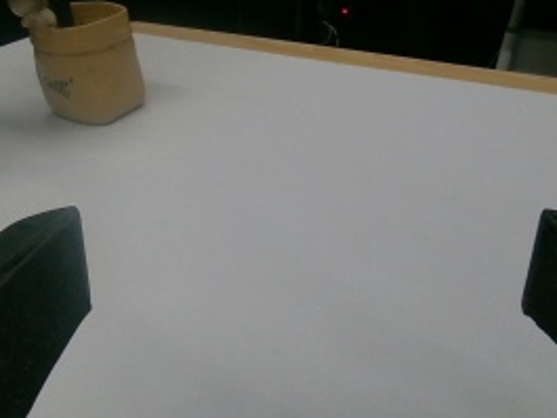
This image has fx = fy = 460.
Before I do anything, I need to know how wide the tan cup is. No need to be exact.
A grasp on the tan cup requires a jaw opening of about 0.07 m.

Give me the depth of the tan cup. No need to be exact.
From where the picture was taken, the tan cup is about 0.33 m away.

